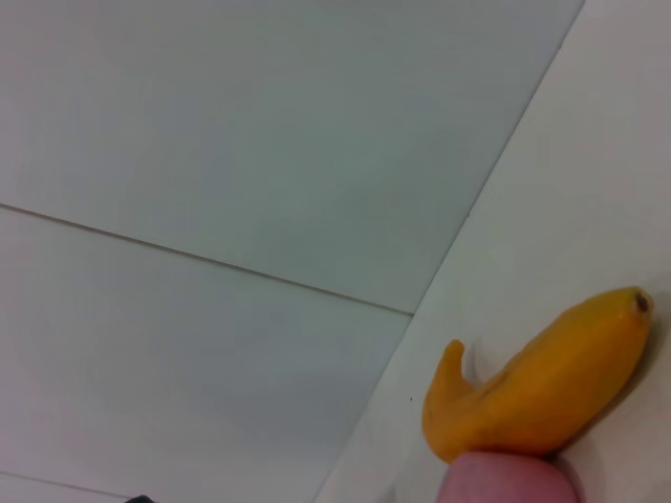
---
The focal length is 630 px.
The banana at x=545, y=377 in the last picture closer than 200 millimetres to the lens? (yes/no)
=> no
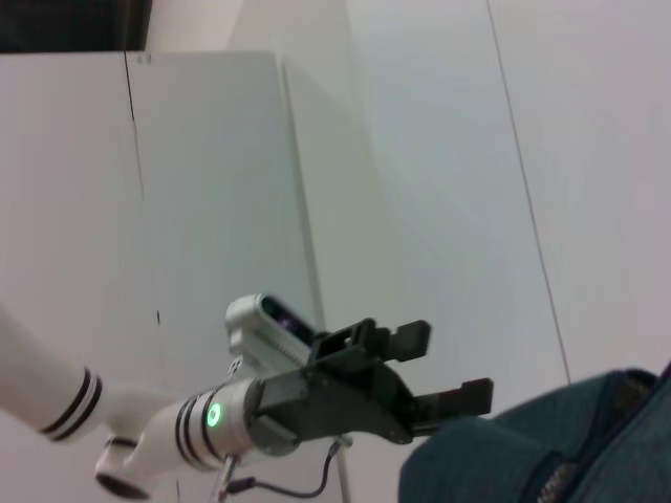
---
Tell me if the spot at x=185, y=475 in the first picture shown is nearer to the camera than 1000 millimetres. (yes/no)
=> yes
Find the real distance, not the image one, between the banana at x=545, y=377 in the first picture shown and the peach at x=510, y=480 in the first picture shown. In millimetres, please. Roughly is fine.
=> A string stretched from the banana at x=545, y=377 in the first picture shown to the peach at x=510, y=480 in the first picture shown would measure 46 millimetres.
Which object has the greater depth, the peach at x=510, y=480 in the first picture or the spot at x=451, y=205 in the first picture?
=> Of the peach at x=510, y=480 in the first picture and the spot at x=451, y=205 in the first picture, the one with the larger depth is the spot at x=451, y=205 in the first picture.
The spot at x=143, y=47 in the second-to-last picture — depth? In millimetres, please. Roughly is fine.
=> The camera sees the spot at x=143, y=47 in the second-to-last picture at a depth of 419 millimetres.
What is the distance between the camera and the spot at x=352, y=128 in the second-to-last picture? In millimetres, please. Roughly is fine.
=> From the look of it, the spot at x=352, y=128 in the second-to-last picture is 449 millimetres from the camera.
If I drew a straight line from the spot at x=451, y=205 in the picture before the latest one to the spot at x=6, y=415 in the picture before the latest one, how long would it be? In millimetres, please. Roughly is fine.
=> The real-world distance between the spot at x=451, y=205 in the picture before the latest one and the spot at x=6, y=415 in the picture before the latest one is approximately 504 millimetres.
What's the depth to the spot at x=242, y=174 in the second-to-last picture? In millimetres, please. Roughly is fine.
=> The scene depth at the spot at x=242, y=174 in the second-to-last picture is 477 millimetres.
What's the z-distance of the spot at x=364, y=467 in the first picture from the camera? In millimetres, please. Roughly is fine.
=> The spot at x=364, y=467 in the first picture is at a depth of 599 millimetres.
